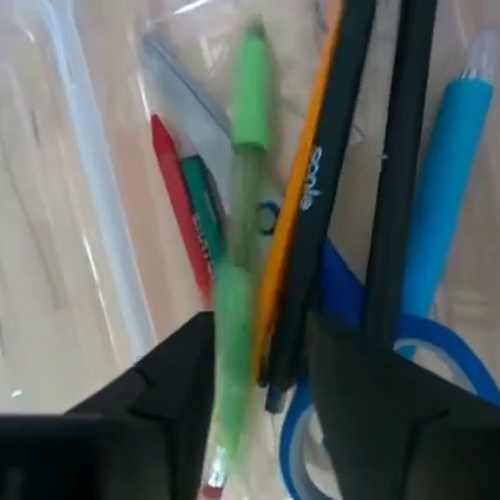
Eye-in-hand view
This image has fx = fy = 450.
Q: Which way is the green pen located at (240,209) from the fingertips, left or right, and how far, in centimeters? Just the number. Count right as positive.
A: -0.4
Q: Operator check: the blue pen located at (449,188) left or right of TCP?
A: right
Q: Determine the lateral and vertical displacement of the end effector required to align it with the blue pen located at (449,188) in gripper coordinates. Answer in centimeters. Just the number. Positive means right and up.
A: 5.7, 2.9
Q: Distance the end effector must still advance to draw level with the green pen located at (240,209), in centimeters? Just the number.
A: 5.0
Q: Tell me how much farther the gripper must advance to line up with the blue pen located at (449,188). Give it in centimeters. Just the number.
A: 3.5
